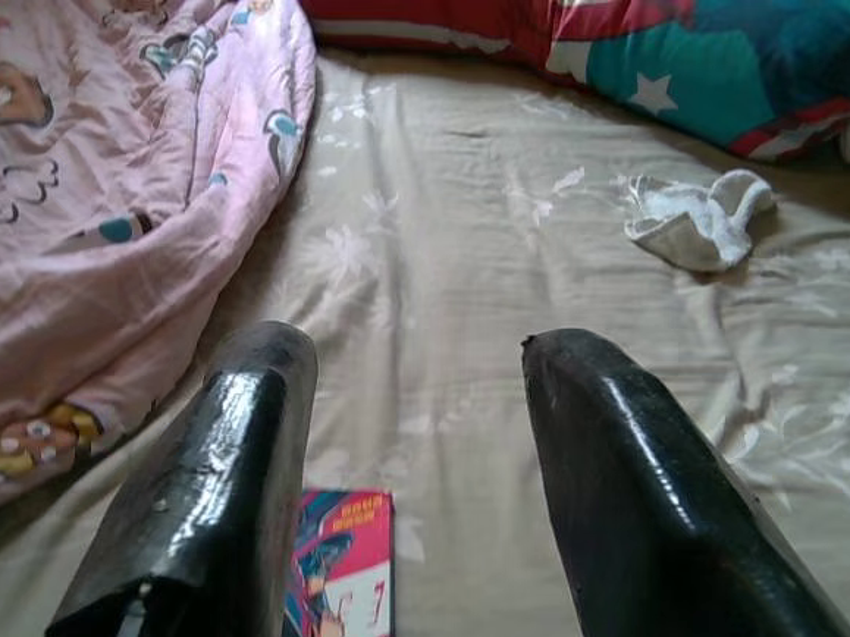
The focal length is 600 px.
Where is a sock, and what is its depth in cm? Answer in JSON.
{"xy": [699, 220], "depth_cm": 66.0}
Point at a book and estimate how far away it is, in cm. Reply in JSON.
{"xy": [339, 601], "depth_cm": 36.6}
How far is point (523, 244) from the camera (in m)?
0.649
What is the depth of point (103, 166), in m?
0.673
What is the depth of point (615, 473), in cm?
6.7
